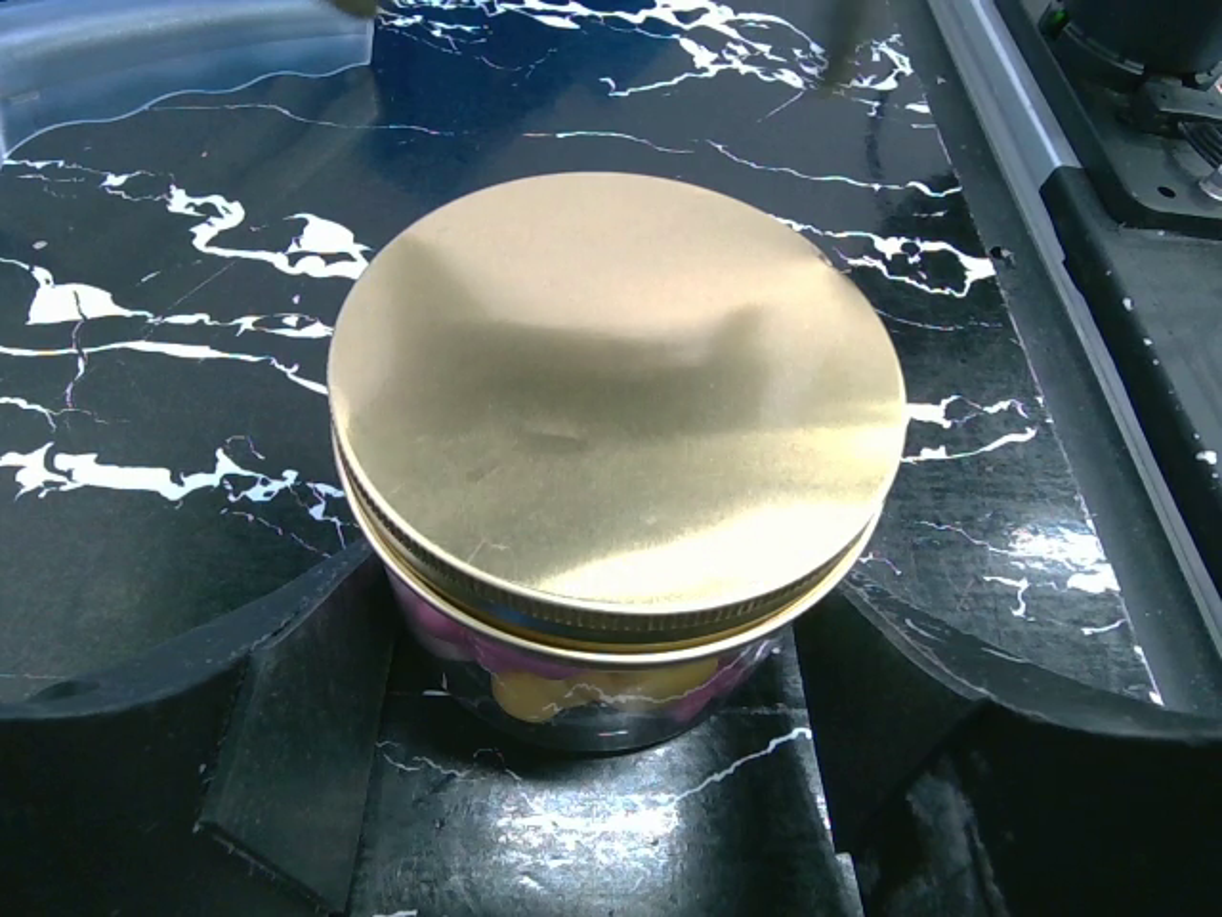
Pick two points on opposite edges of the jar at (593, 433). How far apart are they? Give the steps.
Physical size: about 7.9 cm
Opposite edges: (391, 241), (792, 621)
Size in pixels = sqrt((792 - 391)^2 + (621 - 241)^2) = 552 px
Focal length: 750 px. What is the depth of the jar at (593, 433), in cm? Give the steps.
Distance from the camera = focal length * physical size / size in pixels = 750 * 7.9 / 552 = 10.7 cm
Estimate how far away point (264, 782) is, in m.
0.086
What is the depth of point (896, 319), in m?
0.215
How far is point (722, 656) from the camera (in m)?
0.105
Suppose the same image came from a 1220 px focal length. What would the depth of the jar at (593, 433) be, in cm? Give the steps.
Distance from the camera = focal length * physical size / size in pixels = 1220 * 7.9 / 552 = 17.5 cm
